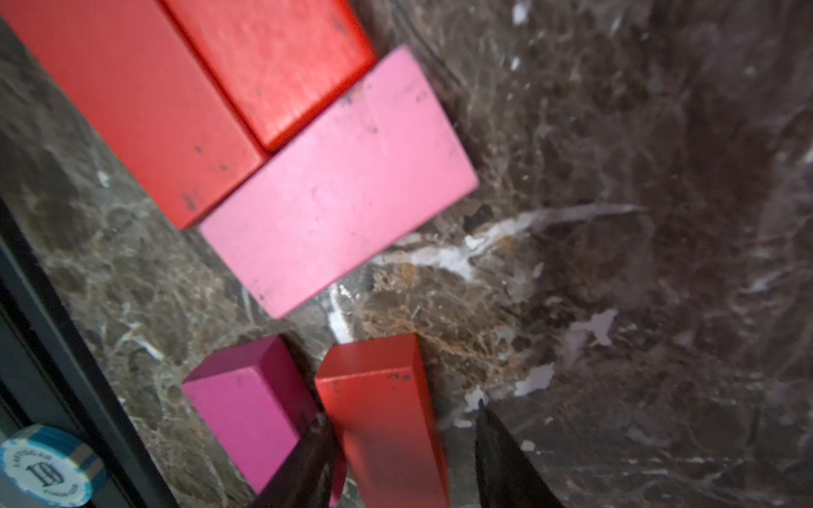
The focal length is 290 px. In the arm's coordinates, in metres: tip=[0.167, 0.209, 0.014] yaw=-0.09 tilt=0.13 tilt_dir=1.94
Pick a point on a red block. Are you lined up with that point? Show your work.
Red block: pixel (382, 431)
Going straight down, the gripper lands at: (404, 423)
Gap right in the image ≈ -0.007 m
Gap up in the image ≈ 0.005 m, after correcting for the viewing angle (in raw pixels, the point is below the landing spot)
Image right, in the arm's axes = (cos(yaw), sin(yaw)) = (cos(-0.09), sin(-0.09)) = (0.996, -0.090)
Image up, in the arm's axes = (-sin(yaw), cos(yaw)) = (0.090, 0.996)
Move = gap right · image right + gap up · image up = -0.007 · (0.996, -0.090) + 0.005 · (0.090, 0.996) = (-0.007, 0.006) m
Goal = tip + move = (0.167, 0.209) + (-0.007, 0.006) = (0.160, 0.215) m
Length of the move = √((-0.007)² + 0.006²) = 0.009 m
Lined up (within 0.02 m)? 0.009 < 0.02, so yes
